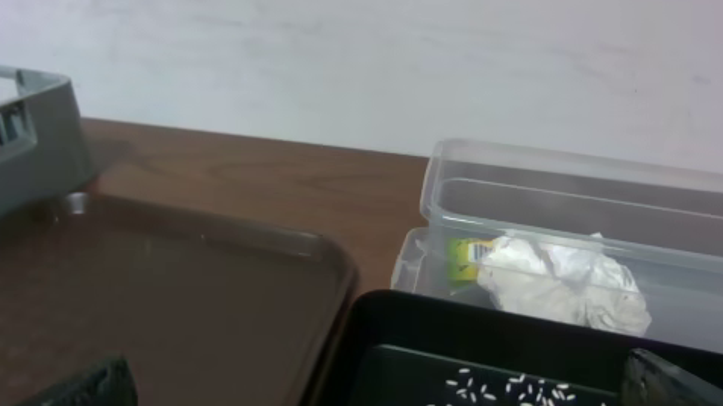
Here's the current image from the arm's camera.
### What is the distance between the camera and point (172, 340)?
323 mm

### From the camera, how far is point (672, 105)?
549 mm

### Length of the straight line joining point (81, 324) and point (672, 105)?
613 mm

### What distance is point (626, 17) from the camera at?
516 mm

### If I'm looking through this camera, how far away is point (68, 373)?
295 mm

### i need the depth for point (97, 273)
377 mm

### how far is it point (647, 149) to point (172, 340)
549 mm

